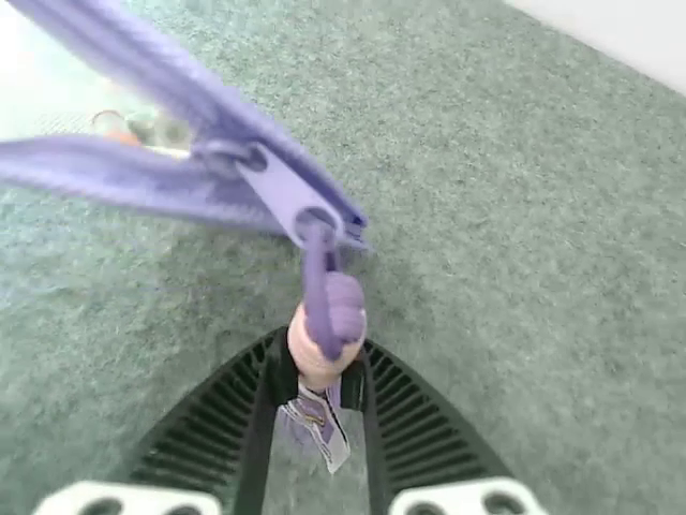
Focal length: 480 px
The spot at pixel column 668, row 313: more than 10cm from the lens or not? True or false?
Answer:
True
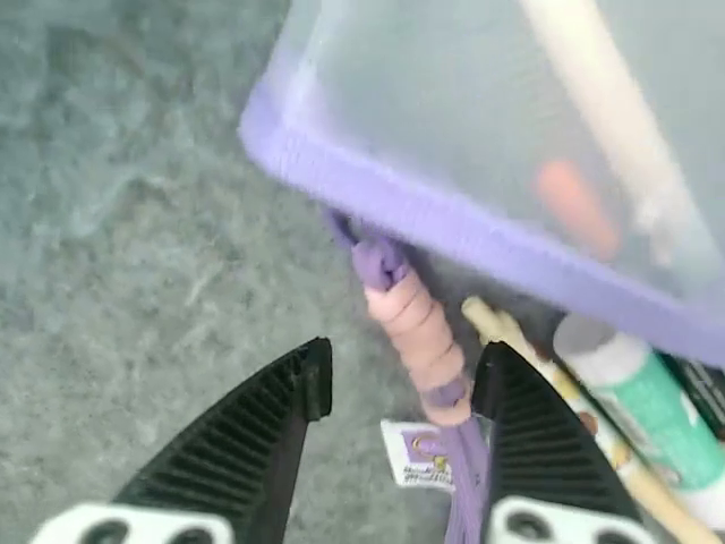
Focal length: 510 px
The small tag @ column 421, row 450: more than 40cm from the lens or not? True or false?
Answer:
False
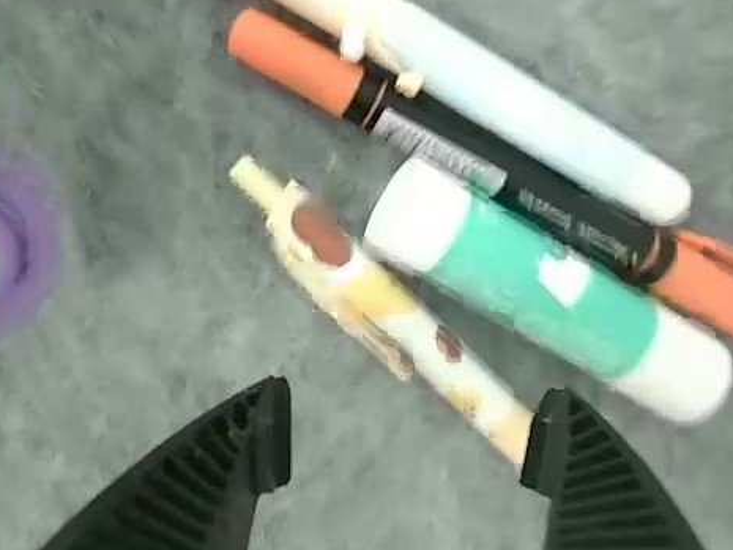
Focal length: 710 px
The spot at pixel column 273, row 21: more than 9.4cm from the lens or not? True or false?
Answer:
True
